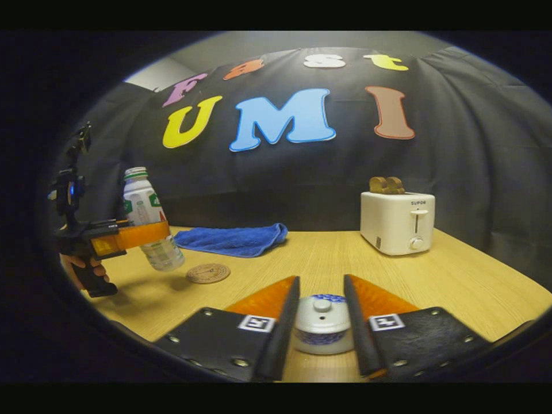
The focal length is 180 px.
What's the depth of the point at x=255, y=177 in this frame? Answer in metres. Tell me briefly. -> The camera is separated from the point at x=255, y=177 by 0.559 m.
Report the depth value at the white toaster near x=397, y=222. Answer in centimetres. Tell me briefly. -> The distance from the camera to the white toaster near x=397, y=222 is 28.7 cm.
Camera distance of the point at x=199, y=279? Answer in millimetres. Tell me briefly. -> From where the picture was taken, the point at x=199, y=279 is about 281 mm away.
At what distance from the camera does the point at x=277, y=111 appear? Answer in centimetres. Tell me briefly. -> From the lens, the point at x=277, y=111 is about 49.9 cm away.
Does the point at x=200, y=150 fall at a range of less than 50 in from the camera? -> Yep.
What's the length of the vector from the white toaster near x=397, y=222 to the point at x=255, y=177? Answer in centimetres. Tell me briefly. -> Straight-line distance, the white toaster near x=397, y=222 to the point at x=255, y=177: 43.7 cm.
